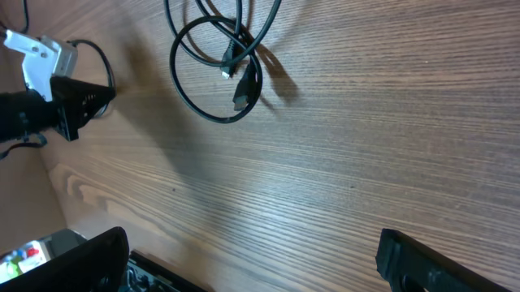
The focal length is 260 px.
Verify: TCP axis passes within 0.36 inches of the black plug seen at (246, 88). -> No.
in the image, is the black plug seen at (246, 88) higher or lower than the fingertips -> Higher.
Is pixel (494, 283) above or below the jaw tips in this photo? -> Below.
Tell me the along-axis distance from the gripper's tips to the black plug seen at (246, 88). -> Approx. 169 millimeters.
